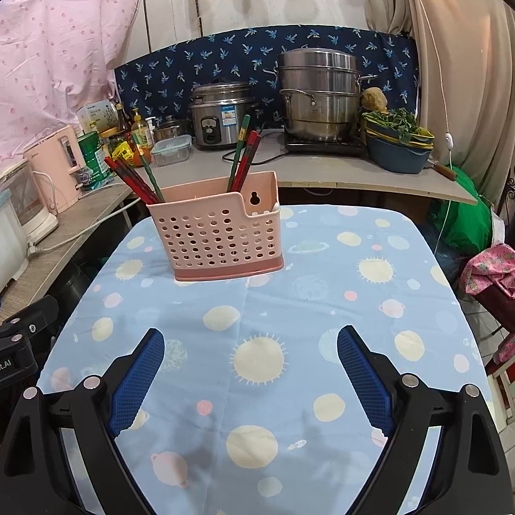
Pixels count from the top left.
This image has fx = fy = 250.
Picture-wise, is the pink perforated holder located at column 211, row 235 up or down from the red chopstick located at column 253, row 140?
Down
Could you work out how the planet-print cloth located at column 250, row 421 must move to reach the green chopstick located at column 246, row 119, in terms of the camera's left/right, up/down and forward/back? Report lengths in cm.
Left by 0.6 centimeters / up by 37.0 centimeters / forward by 6.8 centimeters
Okay, so there's the pink perforated holder located at column 211, row 235. Is the planet-print cloth located at column 250, row 421 closer to the camera than that, or farther?
Closer
Does the width of the pink perforated holder located at column 211, row 235 fall short of 8.8 centimeters?
No
